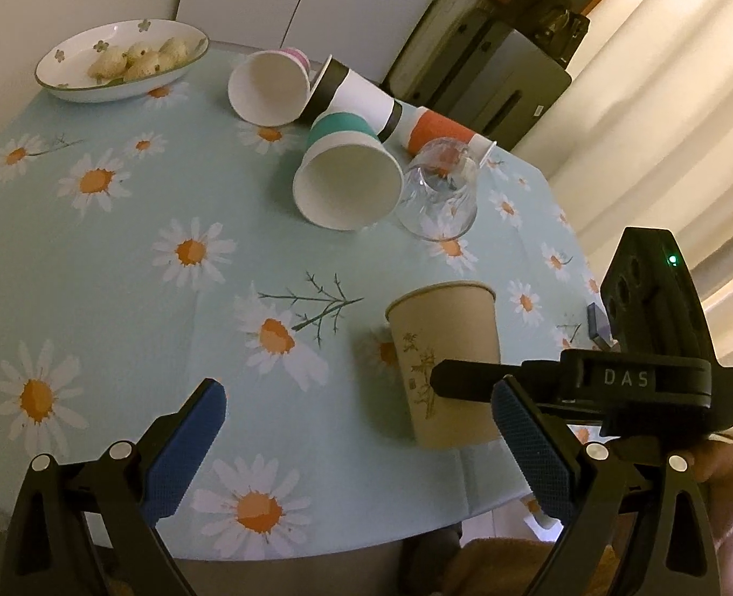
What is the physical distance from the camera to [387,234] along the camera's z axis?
271mm

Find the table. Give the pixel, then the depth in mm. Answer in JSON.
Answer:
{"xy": [106, 252], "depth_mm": 159}

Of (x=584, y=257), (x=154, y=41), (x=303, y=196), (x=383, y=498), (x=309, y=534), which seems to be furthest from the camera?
(x=584, y=257)

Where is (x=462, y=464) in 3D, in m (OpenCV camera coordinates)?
(0.065, 0.113, 0.199)

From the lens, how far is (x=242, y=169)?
0.237 meters

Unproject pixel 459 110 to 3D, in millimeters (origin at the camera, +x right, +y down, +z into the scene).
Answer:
(321, -639, 981)

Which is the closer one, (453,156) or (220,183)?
(220,183)

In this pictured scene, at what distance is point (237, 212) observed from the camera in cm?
21.6

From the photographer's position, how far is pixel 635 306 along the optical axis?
144mm

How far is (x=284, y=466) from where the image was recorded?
0.508ft

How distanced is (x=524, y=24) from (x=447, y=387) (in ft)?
3.830

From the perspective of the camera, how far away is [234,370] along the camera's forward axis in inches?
6.61

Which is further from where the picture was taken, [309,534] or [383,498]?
[383,498]

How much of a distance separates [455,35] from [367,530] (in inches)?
53.83

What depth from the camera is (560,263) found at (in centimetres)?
40.6

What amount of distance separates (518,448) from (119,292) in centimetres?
20.6

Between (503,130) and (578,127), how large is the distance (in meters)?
0.289

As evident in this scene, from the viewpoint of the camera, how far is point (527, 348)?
11.27 inches
